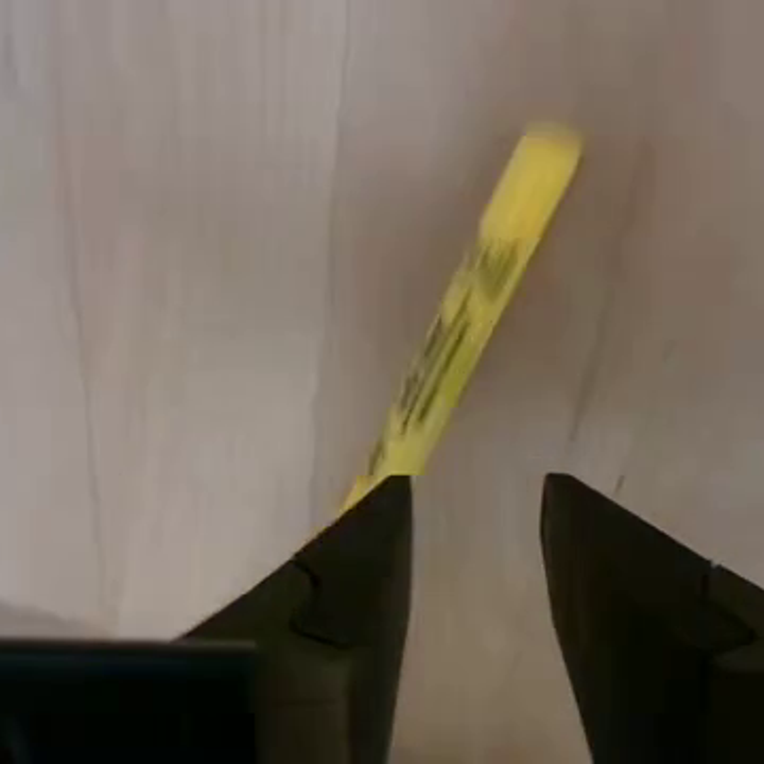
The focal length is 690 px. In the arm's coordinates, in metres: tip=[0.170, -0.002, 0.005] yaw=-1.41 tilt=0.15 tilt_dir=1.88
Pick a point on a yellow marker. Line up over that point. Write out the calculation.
Yellow marker: pixel (459, 319)
Where the gripper would land: (467, 449)
Error right in the picture ~ -0.002 m
Error up in the picture ~ 0.027 m
Picture right, in the arm's axes = (cos(yaw), sin(yaw)) = (cos(-1.41), sin(-1.41)) = (0.160, -0.987)
Picture up, in the arm's axes = (-sin(yaw), cos(yaw)) = (0.987, 0.160)
Move = error right * picture right + error up * picture up = -0.002 * (0.160, -0.987) + 0.027 * (0.987, 0.160) = (0.026, 0.006) m
New position = tip + move = (0.170, -0.002) + (0.026, 0.006) = (0.196, 0.004) m
Distance to move = sqrt(0.026**2 + 0.006**2) = 0.027 m
Lined up already (within 0.02 m)? 0.027 >= 0.02, so no
